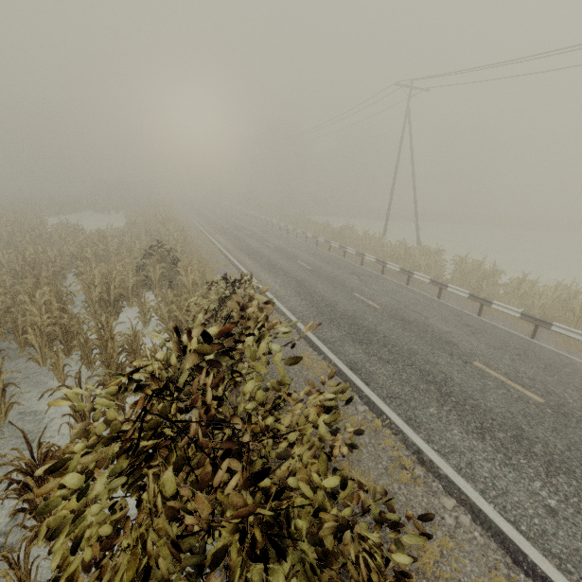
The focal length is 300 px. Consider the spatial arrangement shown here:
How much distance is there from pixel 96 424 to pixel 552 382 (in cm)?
1019

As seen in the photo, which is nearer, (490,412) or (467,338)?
(490,412)

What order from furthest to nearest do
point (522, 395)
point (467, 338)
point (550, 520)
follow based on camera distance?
point (467, 338) → point (522, 395) → point (550, 520)

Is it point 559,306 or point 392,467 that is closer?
point 392,467

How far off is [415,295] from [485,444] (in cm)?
881

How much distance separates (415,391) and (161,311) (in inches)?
302

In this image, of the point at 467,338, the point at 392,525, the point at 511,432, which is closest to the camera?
the point at 392,525

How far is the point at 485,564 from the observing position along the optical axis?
424 centimetres

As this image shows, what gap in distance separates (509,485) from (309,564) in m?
4.94

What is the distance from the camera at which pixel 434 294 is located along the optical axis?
15.0m

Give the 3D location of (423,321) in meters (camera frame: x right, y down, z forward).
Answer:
(4.88, 1.10, 11.24)

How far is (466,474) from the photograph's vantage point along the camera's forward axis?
212 inches

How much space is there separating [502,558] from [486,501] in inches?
30.2

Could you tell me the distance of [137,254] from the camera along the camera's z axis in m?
14.9

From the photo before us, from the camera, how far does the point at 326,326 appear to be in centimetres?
1053

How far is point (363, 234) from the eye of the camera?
75.5 feet

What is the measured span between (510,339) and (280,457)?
10.5 m

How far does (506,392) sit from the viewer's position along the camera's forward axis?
7.50 meters

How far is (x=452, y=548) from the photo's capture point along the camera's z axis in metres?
4.42

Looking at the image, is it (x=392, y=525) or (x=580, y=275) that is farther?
(x=580, y=275)

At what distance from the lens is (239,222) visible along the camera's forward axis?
3346 centimetres
